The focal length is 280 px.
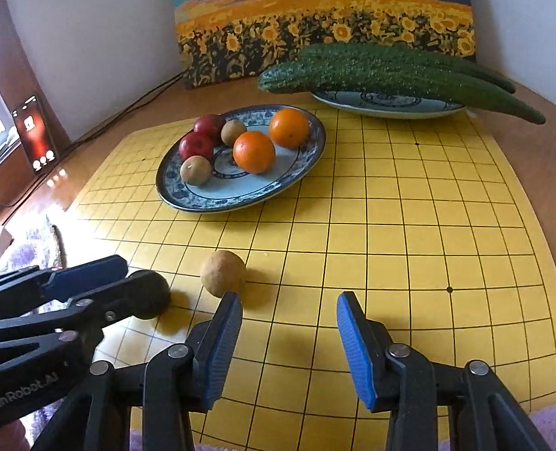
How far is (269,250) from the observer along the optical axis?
16.7 cm

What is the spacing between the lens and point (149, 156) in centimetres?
28.5

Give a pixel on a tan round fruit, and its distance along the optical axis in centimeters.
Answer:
(224, 272), 13.8 centimeters

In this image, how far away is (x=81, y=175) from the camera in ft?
1.054

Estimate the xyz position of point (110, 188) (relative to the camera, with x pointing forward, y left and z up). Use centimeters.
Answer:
(26.4, 18.7, 4.1)

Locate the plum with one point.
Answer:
(151,296)

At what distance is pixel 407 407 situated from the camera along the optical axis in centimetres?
5.0

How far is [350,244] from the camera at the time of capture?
0.517ft

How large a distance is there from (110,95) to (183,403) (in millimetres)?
602

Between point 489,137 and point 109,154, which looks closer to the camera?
point 489,137

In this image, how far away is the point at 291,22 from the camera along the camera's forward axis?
334mm

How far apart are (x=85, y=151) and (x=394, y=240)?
19.48 inches

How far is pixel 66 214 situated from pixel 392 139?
36.3cm

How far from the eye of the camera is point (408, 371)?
63 mm

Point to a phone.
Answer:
[33,134]

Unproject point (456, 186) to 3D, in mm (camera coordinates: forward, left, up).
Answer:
(168, -130, 29)

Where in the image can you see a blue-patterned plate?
(246,191)

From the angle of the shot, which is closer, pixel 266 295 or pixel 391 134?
pixel 266 295

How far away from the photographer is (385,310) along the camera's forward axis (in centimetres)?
12.8

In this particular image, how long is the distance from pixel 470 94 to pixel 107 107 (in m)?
0.619

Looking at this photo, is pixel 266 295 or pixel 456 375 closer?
pixel 456 375
